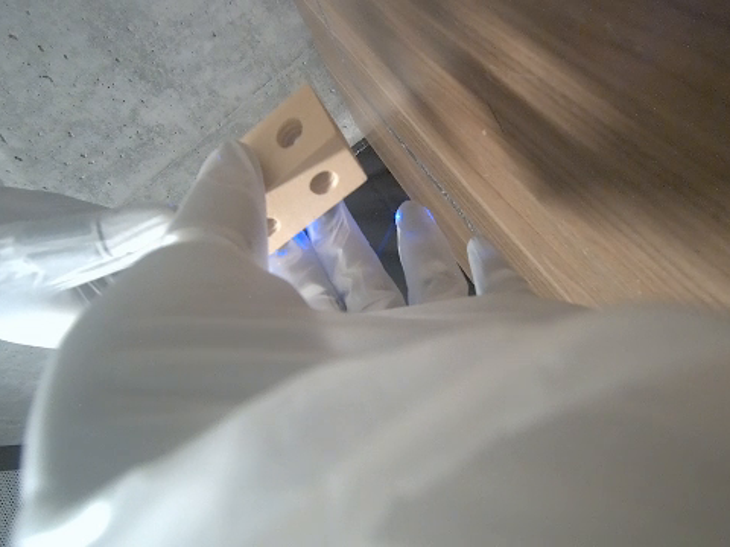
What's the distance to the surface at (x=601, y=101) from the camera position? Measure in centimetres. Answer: 12.0 centimetres.
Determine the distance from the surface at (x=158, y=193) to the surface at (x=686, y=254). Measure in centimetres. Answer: 91.6 centimetres.
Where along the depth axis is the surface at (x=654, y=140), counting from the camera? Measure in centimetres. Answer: 10.9 centimetres.
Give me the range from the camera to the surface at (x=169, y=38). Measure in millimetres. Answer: 610 millimetres.
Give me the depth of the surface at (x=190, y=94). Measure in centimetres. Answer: 68.6 centimetres.
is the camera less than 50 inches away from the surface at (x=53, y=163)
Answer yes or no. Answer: Yes.
